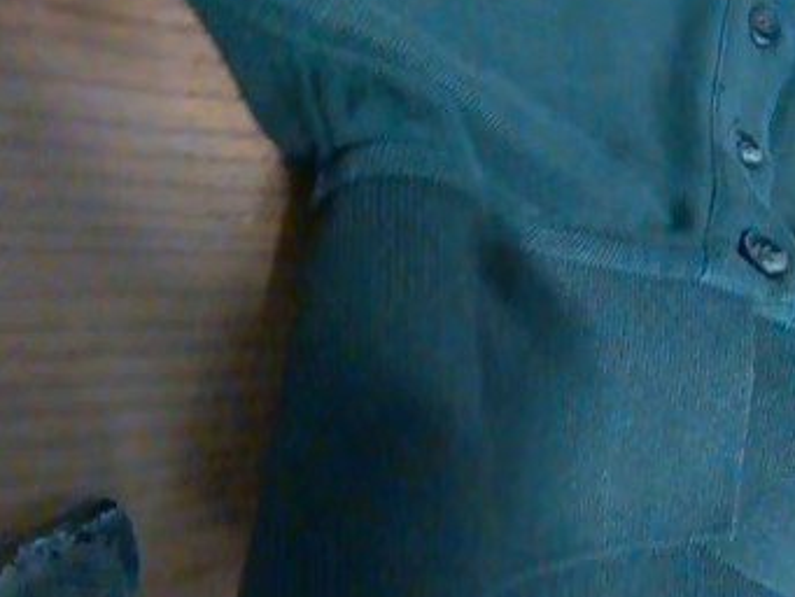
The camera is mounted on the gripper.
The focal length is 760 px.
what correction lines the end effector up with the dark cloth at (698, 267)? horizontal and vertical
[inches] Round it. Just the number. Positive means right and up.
2, 0

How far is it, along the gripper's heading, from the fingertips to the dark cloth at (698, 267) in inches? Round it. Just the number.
3

